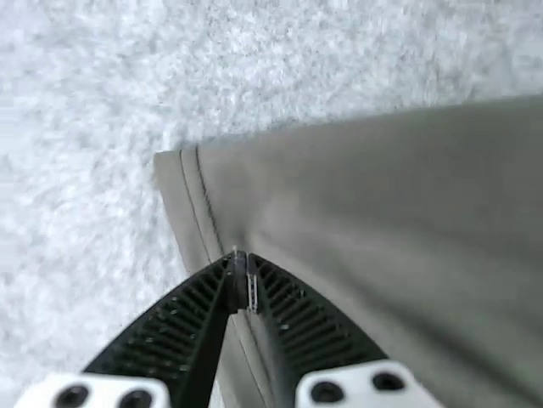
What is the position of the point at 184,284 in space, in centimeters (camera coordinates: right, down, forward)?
(-2.2, 2.4, 10.9)

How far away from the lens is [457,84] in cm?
16.1

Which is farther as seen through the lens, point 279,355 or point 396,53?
point 396,53

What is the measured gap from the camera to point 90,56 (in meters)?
0.165

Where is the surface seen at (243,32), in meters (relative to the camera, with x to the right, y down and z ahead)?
(-0.007, -0.069, 0.161)

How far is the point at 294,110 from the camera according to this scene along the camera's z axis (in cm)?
16.5

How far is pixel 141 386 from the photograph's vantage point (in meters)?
0.071

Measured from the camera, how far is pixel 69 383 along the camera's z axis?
7.2 cm

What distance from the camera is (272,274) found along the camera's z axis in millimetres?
116

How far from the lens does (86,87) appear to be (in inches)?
6.56

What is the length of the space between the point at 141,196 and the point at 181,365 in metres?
0.106

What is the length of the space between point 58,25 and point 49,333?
0.461ft

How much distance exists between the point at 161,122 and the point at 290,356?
11.9 centimetres

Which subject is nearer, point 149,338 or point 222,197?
point 149,338

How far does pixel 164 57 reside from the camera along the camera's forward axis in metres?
0.163

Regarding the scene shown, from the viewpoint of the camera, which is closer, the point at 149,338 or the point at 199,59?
the point at 149,338

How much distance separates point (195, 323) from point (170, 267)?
0.087 metres

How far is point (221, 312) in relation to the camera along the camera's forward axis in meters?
0.109

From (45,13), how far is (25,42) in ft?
0.050

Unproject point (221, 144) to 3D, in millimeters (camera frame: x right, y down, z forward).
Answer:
(-17, -24, 167)

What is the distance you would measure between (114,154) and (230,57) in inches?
2.58
